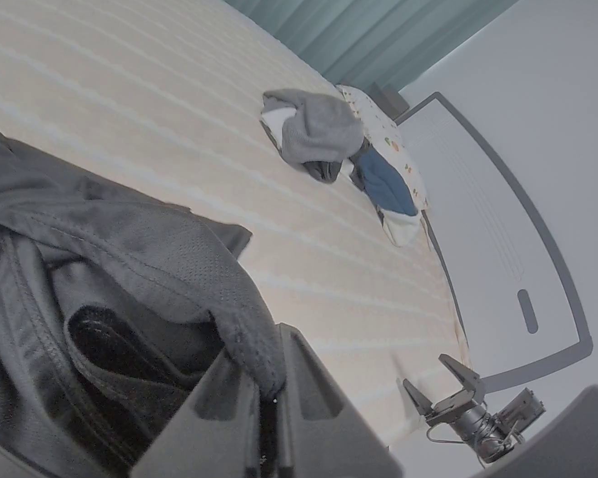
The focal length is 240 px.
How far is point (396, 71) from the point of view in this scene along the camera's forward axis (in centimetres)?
137.9

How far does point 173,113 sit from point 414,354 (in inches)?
25.10

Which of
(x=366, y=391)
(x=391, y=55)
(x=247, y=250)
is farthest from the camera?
(x=391, y=55)

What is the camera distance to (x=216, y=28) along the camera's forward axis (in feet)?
1.604

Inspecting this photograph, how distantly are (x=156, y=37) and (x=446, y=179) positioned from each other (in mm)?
1228

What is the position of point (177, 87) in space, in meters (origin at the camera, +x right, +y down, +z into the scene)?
(-0.186, -0.236, 0.290)

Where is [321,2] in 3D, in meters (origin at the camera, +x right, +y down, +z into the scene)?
(0.179, -1.328, 0.946)

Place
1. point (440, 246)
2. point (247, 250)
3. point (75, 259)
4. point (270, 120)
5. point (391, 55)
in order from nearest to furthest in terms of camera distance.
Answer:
point (75, 259) < point (247, 250) < point (270, 120) < point (440, 246) < point (391, 55)

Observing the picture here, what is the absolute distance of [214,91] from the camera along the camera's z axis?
1.155ft

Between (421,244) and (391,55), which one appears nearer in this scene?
(421,244)

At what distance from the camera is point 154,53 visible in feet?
0.909

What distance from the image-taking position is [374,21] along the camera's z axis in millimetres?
1058

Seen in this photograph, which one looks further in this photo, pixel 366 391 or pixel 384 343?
pixel 384 343

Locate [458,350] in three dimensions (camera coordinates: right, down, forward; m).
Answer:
(0.562, 0.398, 0.720)

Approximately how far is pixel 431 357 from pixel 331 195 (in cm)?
47.7

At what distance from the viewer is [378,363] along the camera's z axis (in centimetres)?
37.1

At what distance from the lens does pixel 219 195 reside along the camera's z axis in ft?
0.899

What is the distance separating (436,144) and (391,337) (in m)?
1.116

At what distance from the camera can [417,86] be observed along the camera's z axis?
141.1cm

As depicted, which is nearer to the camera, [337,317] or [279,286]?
[279,286]

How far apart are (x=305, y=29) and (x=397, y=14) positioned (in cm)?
59.5

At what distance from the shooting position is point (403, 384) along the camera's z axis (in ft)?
1.300

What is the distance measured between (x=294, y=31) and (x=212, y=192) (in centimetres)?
144.9
